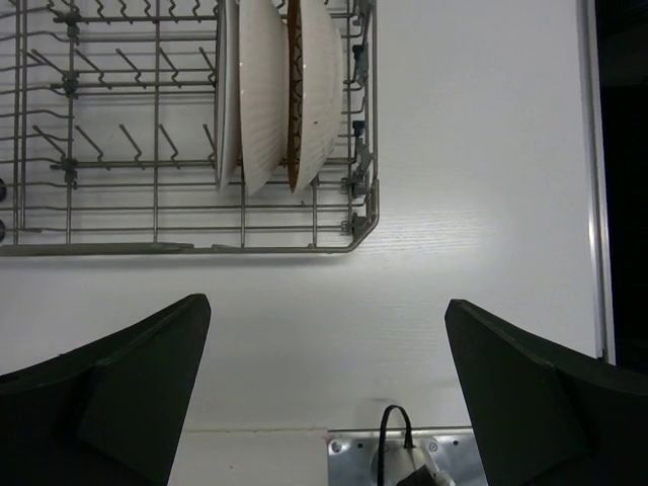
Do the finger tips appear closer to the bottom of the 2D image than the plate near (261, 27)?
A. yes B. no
A.
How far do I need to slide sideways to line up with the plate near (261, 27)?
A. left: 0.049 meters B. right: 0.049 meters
A.
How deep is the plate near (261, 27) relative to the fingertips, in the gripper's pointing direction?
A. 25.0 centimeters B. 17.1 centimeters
A.
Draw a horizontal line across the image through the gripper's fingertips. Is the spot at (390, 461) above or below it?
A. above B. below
B.
